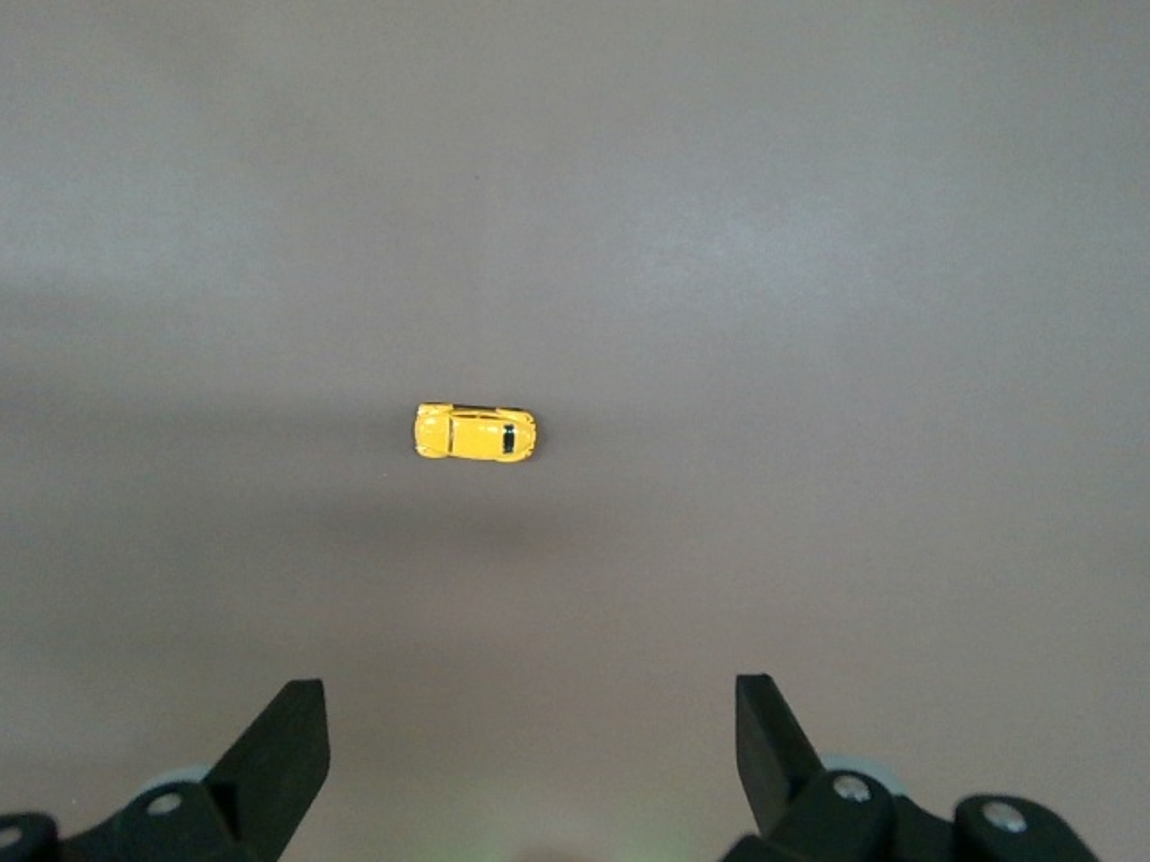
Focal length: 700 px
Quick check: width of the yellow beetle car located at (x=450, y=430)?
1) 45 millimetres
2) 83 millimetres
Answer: 1)
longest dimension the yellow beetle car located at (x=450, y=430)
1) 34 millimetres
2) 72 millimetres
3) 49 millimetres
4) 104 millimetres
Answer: 4)
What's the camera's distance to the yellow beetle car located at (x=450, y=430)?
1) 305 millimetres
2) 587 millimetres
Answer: 2)
